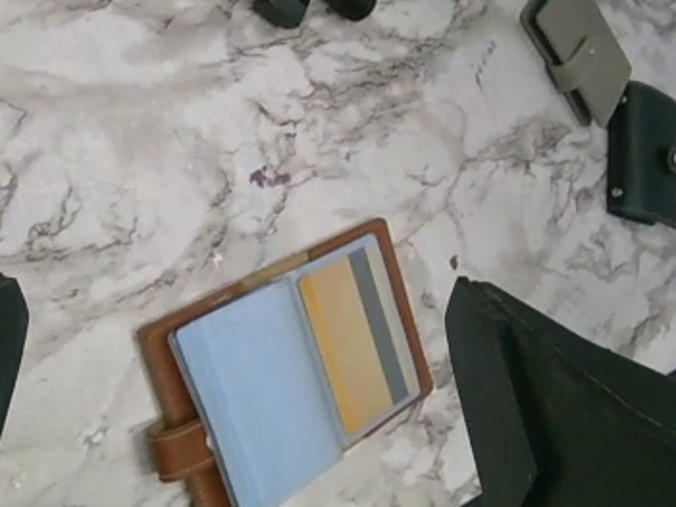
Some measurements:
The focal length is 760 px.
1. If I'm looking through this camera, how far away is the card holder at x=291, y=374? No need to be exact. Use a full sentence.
Relative to the camera, the card holder at x=291, y=374 sits at a depth of 36 centimetres.
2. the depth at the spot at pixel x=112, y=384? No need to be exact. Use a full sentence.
The spot at pixel x=112, y=384 has a depth from the camera of 31 centimetres.
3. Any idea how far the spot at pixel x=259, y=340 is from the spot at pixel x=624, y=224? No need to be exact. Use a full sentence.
distance from the spot at pixel x=259, y=340 to the spot at pixel x=624, y=224 is roughly 37 centimetres
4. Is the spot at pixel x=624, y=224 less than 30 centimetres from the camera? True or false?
false
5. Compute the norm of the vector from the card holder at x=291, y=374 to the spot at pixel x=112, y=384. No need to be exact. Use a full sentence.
From the card holder at x=291, y=374 to the spot at pixel x=112, y=384 it is 9 centimetres.
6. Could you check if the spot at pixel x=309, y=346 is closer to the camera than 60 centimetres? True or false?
true
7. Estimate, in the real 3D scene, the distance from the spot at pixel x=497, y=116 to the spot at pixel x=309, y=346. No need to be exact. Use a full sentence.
distance from the spot at pixel x=497, y=116 to the spot at pixel x=309, y=346 is roughly 22 centimetres
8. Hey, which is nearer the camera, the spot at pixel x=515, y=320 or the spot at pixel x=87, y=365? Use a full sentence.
Of the spot at pixel x=87, y=365 and the spot at pixel x=515, y=320, the one nearer the lens is the spot at pixel x=515, y=320.
